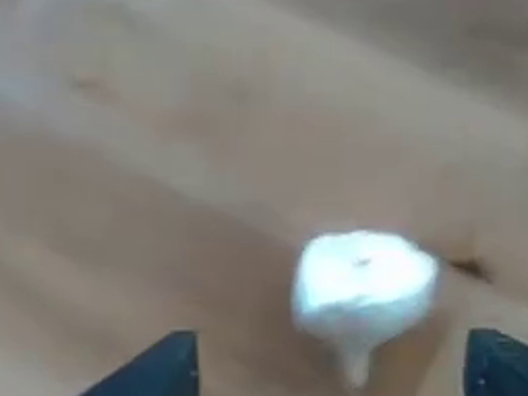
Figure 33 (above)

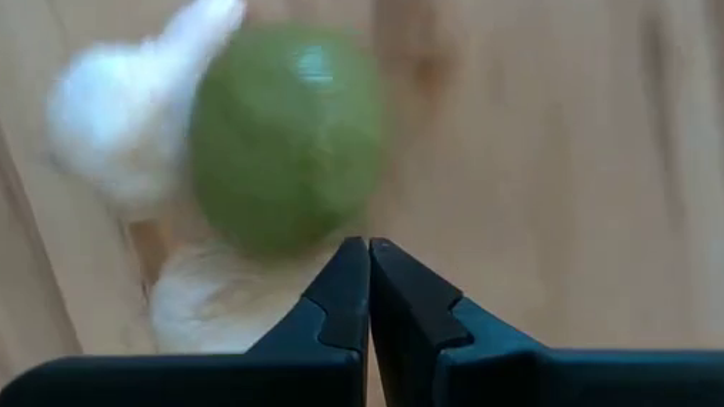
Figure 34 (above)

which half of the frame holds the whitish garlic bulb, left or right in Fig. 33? right
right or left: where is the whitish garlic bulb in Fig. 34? left
